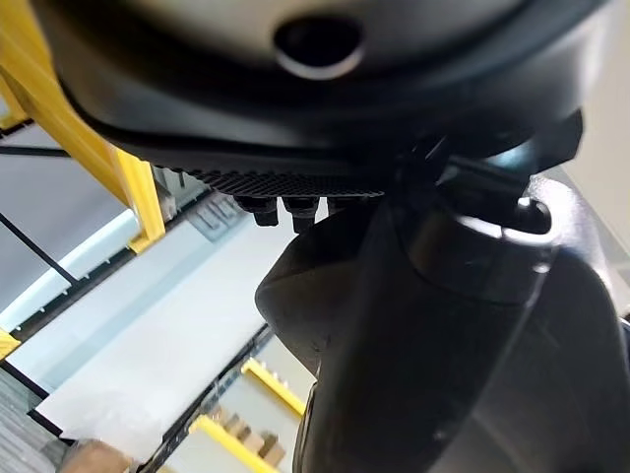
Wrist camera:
What is the depth value of point <453, 424> in centimetres? Just the number.
6.8
Range to point <110, 133> in centimetres? Just the number.
6.0
is point <387, 349> further away than 13 centimetres from cam
no
I want to know how far point <600, 389> is from the camera. (in centimetres) Just the number.
6.4
What distance is point <441, 413> from the camera at in centimetres? Just the number.
7.0
Point <600, 389> is how far from point <387, 349> in centimetres? Just the number.
4.7
how far apart point <359, 341> and point <561, 133>
(in centimetres) Just the number.
6.5
